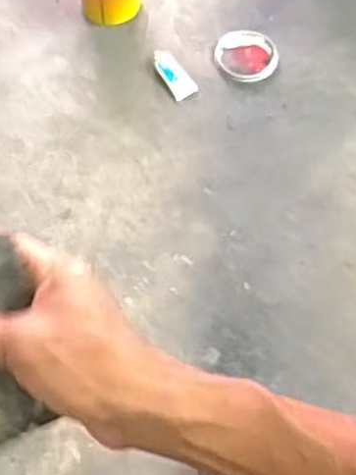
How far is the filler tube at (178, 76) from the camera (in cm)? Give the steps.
Opposite edges: (155, 51), (189, 98)
Actual size ≈ 14.6 cm
Size in pixels = √((189 − 155)² + (98 − 51)²) = 58 px
Focal length ≈ 740 px
Distance = focal length × actual size / size in pixels = 740 × 14.6 / 58 = 186.3 cm
